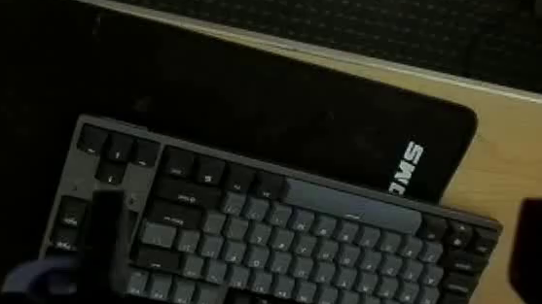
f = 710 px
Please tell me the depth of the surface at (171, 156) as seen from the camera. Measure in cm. Roughly 52.1 cm from the viewpoint.
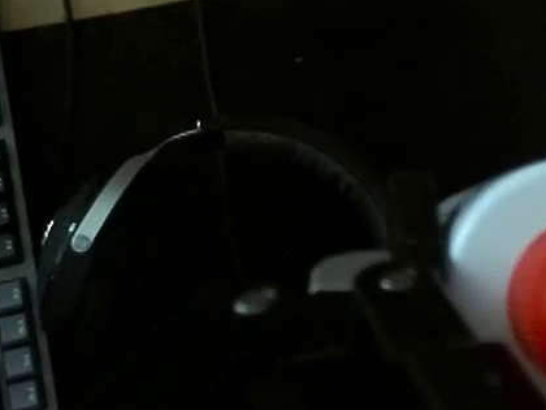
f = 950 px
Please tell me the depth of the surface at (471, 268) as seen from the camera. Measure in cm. Roughly 13.9 cm from the viewpoint.
